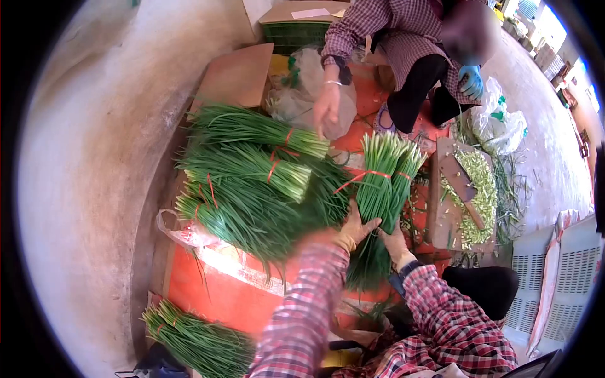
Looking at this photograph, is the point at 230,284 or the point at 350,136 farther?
the point at 350,136

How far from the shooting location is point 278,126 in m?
0.618

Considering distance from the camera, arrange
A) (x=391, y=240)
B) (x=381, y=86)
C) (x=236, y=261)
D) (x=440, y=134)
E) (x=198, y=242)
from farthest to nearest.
(x=381, y=86)
(x=440, y=134)
(x=236, y=261)
(x=198, y=242)
(x=391, y=240)

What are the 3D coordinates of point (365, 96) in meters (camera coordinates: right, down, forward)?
(0.246, -0.455, 0.849)

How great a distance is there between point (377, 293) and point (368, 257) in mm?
170

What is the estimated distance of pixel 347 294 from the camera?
1.921ft

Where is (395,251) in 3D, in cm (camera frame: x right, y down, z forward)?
(22.1, 16.9, 47.9)

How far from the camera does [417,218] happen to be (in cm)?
68.2

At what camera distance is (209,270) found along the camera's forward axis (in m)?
0.657

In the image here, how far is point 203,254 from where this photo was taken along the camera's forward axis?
676 mm

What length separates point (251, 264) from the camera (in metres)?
0.664

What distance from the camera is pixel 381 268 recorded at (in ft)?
1.766

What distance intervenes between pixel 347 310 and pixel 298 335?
0.461 m

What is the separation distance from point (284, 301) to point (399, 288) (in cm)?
31.6

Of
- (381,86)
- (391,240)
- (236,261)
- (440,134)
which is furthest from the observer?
(381,86)

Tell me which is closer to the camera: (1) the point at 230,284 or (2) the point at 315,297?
(2) the point at 315,297

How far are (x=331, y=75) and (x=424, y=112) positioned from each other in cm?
62.2

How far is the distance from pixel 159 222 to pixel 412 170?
1.028m

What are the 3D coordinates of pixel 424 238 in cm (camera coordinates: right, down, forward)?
(42.6, 19.0, 64.9)

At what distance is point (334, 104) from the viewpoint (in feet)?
1.458

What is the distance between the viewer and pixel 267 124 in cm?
60.7

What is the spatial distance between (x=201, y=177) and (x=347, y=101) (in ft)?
2.022
